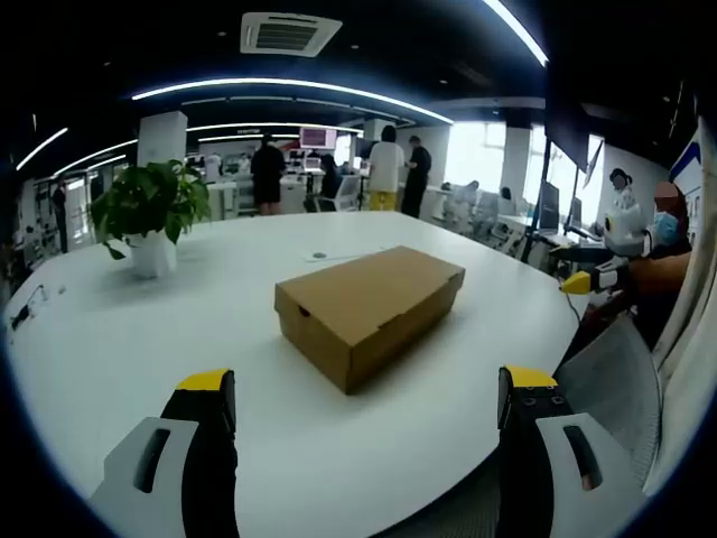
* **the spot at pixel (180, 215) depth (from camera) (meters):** 0.42
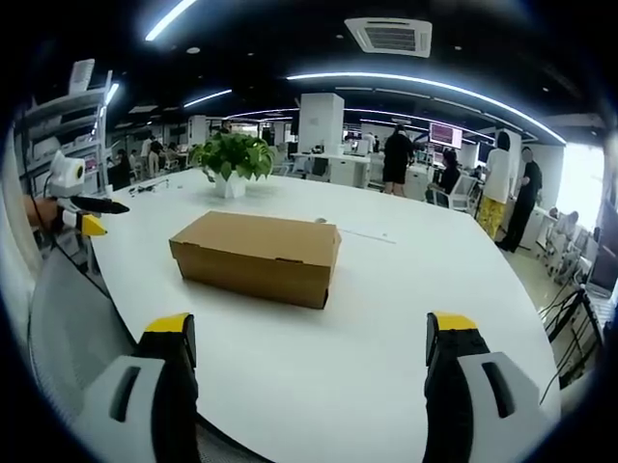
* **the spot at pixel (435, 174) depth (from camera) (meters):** 2.68
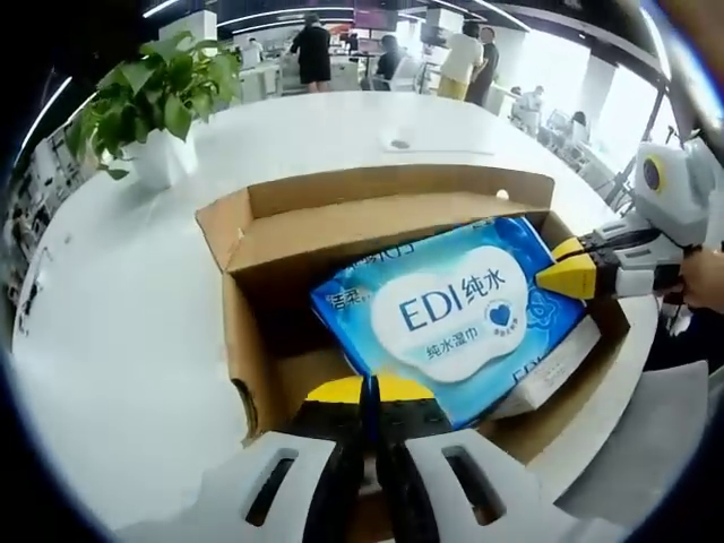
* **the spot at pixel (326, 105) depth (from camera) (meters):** 0.61
